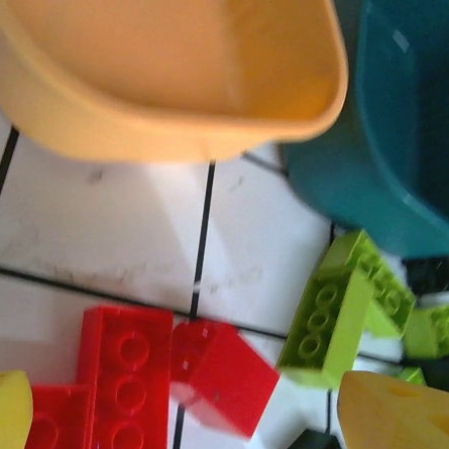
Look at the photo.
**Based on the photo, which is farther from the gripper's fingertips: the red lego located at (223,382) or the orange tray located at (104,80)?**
The orange tray

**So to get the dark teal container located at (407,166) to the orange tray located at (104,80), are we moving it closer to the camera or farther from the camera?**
Closer

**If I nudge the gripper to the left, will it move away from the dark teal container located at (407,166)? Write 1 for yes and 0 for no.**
1

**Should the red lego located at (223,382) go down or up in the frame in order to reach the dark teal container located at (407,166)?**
Up

